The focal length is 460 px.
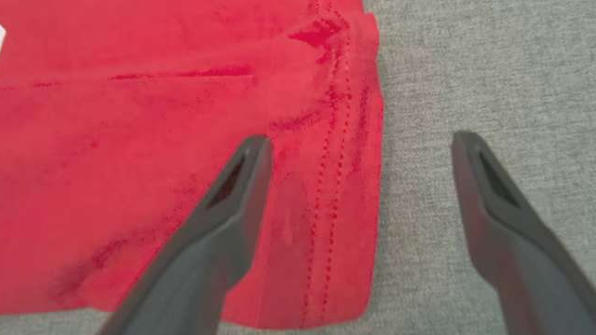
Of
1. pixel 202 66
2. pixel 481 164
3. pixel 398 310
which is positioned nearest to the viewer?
pixel 481 164

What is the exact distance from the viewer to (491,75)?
15.3 centimetres

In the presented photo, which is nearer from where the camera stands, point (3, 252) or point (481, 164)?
point (481, 164)

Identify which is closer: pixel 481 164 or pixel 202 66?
pixel 481 164

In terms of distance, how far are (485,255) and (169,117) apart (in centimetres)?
11.5

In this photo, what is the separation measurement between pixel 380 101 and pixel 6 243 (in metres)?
0.134

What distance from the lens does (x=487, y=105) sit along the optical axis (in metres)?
0.151

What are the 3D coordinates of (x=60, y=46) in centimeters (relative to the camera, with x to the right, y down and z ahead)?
(-9.0, -4.6, 17.7)

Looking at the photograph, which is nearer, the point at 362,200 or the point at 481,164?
the point at 481,164

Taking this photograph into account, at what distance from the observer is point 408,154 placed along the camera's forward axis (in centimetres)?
15.1

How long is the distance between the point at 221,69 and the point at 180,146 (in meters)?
0.030

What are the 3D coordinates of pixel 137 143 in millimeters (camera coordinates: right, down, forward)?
(-55, -8, 161)

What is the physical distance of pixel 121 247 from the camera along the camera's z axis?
158mm

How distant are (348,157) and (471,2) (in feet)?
0.255

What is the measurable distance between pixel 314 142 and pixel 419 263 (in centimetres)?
5.0

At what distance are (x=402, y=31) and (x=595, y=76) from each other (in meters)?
0.070

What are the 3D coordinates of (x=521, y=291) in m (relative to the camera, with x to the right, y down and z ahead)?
(0.035, 0.019, 0.071)

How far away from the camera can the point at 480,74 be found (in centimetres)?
15.4

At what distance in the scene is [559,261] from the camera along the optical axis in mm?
70

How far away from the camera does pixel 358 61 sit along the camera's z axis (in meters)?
0.152

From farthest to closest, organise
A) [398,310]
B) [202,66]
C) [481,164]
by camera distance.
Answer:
[202,66]
[398,310]
[481,164]

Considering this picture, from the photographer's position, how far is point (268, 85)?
0.515ft

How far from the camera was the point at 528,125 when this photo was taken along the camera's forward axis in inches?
5.80
